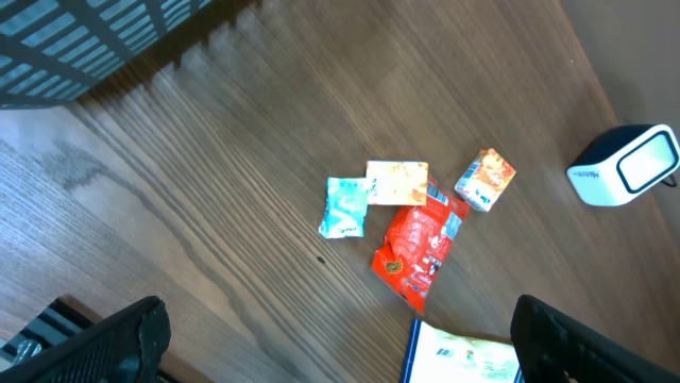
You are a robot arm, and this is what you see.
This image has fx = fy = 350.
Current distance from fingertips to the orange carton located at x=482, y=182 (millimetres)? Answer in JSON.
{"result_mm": 421}
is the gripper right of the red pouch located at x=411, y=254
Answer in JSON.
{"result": false}
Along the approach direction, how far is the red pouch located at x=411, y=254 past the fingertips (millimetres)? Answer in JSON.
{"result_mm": 282}
